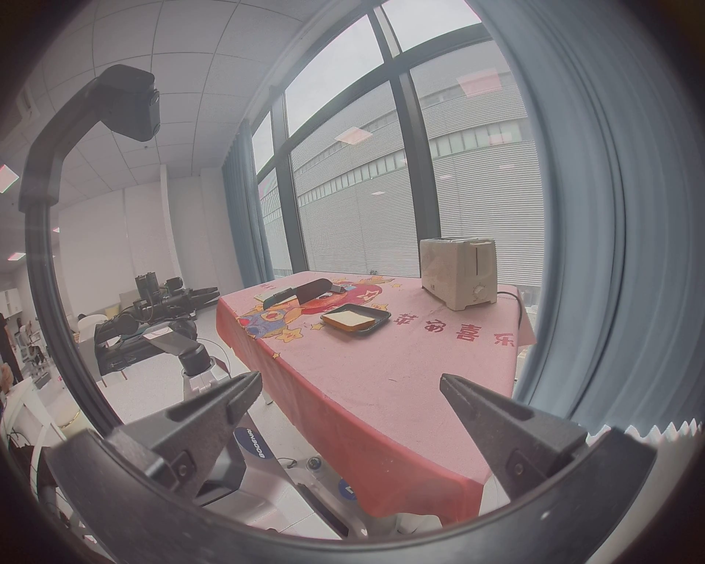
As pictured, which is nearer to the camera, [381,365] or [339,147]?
[381,365]

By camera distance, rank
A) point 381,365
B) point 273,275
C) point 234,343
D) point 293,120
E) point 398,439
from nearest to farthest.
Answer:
point 398,439, point 381,365, point 234,343, point 293,120, point 273,275

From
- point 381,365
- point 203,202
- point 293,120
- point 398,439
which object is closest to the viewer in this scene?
point 398,439

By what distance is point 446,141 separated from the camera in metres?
0.75

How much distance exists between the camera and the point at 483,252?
0.38 m

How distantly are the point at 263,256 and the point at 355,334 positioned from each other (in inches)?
93.33

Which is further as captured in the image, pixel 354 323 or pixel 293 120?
pixel 293 120

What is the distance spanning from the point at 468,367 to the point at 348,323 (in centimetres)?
23.2

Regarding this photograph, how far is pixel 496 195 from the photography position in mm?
685

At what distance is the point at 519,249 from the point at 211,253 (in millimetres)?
4376

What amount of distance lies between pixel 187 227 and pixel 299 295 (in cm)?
387.4

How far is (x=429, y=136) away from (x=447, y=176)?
243 mm

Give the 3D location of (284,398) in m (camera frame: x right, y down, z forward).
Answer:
(-0.145, 0.252, 0.355)

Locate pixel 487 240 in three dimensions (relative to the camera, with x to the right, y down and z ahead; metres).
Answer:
(0.312, -0.094, 0.378)

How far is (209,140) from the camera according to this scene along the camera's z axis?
212.4 cm

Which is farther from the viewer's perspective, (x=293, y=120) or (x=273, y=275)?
(x=273, y=275)

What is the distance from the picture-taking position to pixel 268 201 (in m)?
2.23

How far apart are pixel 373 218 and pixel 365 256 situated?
0.915ft

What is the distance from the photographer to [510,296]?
0.41 m

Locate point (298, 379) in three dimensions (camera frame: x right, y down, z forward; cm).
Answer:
(-8.3, 15.3, 27.2)

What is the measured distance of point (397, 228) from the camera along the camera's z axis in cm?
111.5

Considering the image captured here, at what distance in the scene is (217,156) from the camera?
103.89 inches

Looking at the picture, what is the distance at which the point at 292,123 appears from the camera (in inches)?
62.74
